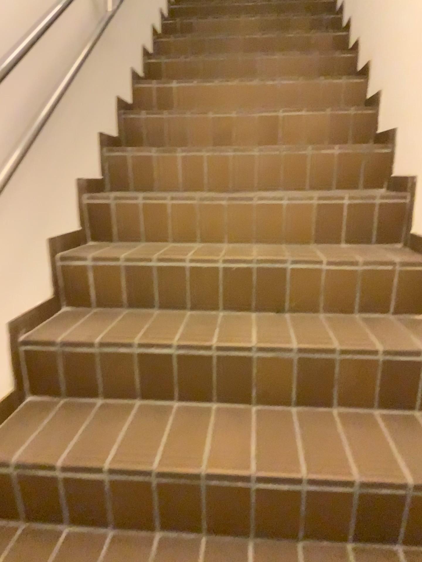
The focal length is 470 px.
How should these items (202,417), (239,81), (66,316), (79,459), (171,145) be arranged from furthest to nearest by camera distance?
(239,81)
(171,145)
(66,316)
(202,417)
(79,459)

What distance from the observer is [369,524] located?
101 cm

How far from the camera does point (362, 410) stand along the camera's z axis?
4.11 ft

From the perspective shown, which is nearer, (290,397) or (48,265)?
(290,397)

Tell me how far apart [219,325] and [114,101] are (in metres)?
1.25

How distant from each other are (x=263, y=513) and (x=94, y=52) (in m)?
1.69

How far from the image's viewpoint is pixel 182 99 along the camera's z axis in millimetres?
2393

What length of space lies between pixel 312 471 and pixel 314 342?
0.34 m

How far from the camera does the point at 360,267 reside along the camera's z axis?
145cm

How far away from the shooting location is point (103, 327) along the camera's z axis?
1.37 meters

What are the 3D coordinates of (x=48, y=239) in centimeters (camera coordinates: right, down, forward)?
(-50, -11, 147)

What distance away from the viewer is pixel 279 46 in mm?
2766

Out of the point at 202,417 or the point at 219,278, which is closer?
the point at 202,417

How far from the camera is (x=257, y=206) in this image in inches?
67.8

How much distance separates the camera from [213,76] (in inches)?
100

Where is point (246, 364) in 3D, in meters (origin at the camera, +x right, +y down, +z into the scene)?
(0.10, 0.24, 1.27)

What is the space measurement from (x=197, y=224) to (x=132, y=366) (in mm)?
662

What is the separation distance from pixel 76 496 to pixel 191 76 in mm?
2179

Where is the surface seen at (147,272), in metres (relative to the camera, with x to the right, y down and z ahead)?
(-0.20, -0.01, 1.53)

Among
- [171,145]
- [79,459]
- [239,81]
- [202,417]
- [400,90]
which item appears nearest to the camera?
[79,459]

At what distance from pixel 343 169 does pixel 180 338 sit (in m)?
1.08

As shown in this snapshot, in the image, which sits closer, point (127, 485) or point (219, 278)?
point (127, 485)

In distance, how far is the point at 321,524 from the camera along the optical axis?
1033 mm
